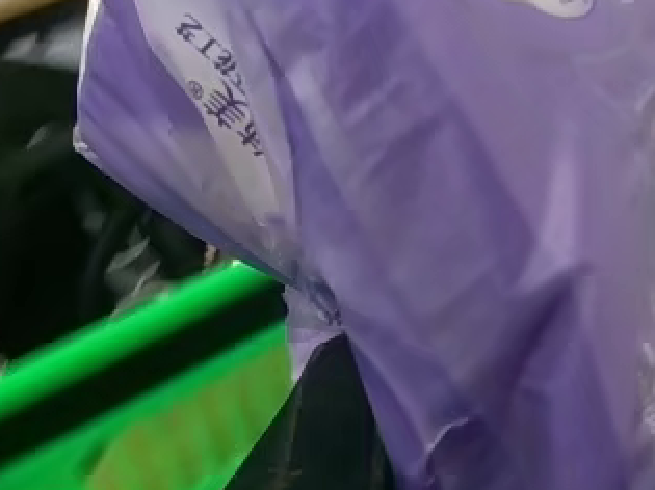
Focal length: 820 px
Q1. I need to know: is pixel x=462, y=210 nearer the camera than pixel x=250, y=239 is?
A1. Yep

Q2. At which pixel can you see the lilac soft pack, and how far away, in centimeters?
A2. x=456, y=123, 7 centimetres

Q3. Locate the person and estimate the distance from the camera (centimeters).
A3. I can't answer that: there isn't a person in the photo.

